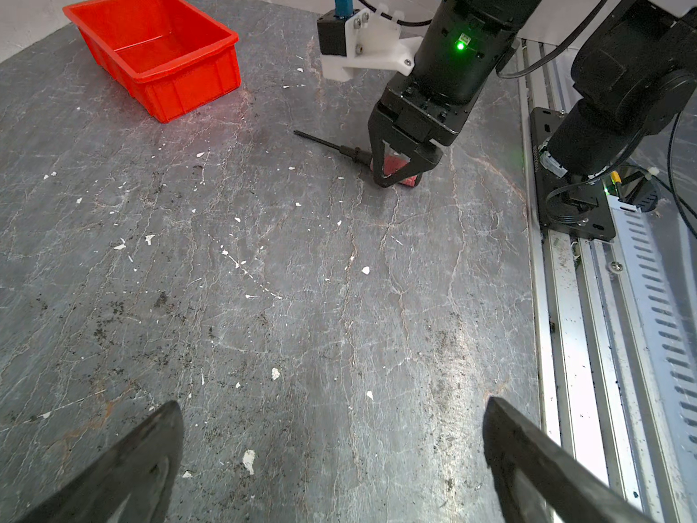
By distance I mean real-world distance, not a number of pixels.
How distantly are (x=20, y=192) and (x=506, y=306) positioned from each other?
0.488 m

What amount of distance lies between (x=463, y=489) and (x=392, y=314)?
0.118 meters

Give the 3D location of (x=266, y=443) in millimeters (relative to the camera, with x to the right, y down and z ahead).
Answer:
(-56, 115, 205)

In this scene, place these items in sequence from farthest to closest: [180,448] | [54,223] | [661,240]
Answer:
[661,240], [54,223], [180,448]

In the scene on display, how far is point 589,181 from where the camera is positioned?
0.315m

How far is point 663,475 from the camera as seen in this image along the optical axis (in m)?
0.224

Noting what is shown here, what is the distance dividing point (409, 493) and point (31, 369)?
279mm

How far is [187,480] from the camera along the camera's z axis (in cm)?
19.1

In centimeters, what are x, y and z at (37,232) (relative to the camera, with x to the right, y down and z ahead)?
(-29.4, -2.6, 26.9)

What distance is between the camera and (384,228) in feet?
1.007

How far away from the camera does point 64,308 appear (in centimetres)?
23.6

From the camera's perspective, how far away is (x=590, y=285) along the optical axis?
0.297 metres

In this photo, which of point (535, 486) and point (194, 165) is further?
point (194, 165)

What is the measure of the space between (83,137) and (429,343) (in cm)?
43.8

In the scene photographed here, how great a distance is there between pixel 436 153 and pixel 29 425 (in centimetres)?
35.7

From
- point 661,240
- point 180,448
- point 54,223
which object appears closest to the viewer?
point 180,448

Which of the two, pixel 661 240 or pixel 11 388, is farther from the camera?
pixel 661 240

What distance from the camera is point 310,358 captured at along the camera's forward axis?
0.236 metres

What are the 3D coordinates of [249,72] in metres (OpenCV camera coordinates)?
(-0.148, -0.264, 0.437)

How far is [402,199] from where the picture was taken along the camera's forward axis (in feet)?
1.084

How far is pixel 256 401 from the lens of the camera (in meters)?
0.217

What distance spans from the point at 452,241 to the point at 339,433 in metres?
0.195

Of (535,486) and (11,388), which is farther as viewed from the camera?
(11,388)
